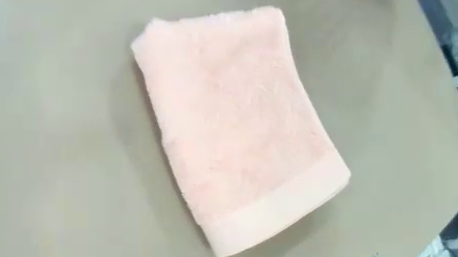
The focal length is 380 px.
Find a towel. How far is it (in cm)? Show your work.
Position in the image: (234, 134)
Edge pixels: (195, 17), (285, 228)
Apparent size = √((285 − 195)² + (228 − 17)²) = 229 px
Real size ≈ 24.2 cm
Distance = focal length × real size ÷ apparent size = 380 × 24.2 ÷ 229 = 40.2 cm
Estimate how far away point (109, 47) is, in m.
0.378
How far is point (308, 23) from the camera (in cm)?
54.7
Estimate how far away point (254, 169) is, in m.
0.380
